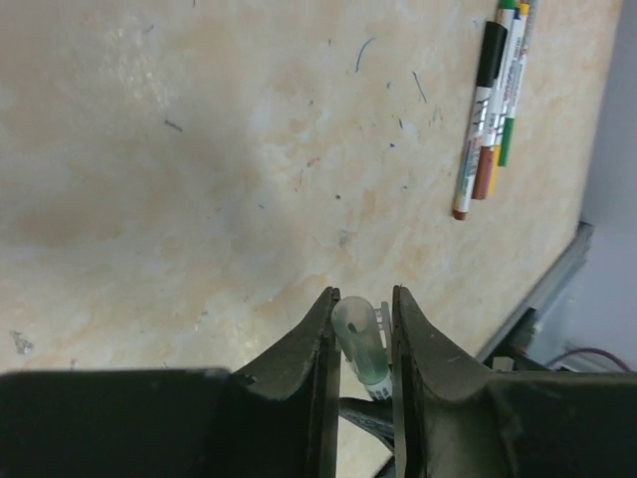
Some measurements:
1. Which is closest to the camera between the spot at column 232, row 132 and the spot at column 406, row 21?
the spot at column 232, row 132
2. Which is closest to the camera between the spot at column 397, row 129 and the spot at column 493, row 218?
the spot at column 397, row 129
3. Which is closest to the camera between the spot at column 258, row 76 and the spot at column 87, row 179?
the spot at column 87, row 179
